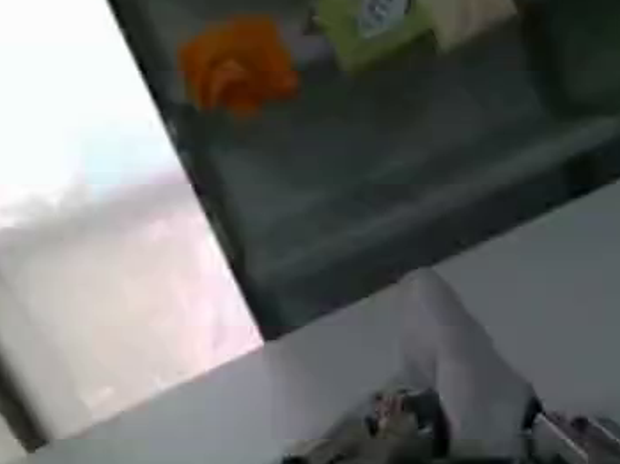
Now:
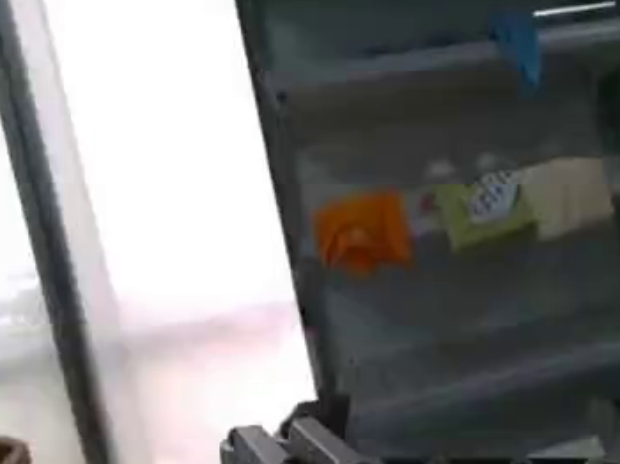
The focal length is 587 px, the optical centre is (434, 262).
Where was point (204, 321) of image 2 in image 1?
[81, 210]
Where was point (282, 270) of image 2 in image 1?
[158, 138]
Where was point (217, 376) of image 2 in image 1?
[112, 268]
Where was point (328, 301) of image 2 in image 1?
[219, 162]
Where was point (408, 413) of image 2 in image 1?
[329, 258]
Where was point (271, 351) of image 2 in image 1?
[168, 231]
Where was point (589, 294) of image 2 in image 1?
[497, 116]
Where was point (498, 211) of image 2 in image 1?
[390, 21]
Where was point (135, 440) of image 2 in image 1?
[36, 352]
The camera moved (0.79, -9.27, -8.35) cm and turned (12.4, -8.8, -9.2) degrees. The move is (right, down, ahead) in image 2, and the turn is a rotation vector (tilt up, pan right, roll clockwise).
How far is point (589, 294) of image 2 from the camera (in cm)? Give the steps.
In image 1: (497, 116)
Lens distortion: small
Corrected for the turn = (497, 116) rotated by (-12.4, 8.8, 9.2) degrees = (600, 262)
Shift in y = 262 - 294 = -32 px
Pixels from centre = 262 - 262 = 0 px
Depth = (focal length * move down - pixels from centre * move ahead) / shift = (587 * (-9.27) - 0 * (-8.35)) / (-32) = (-5441.49 - 0) / (-32) = -5441.49 / (-32) = 170.0 cm
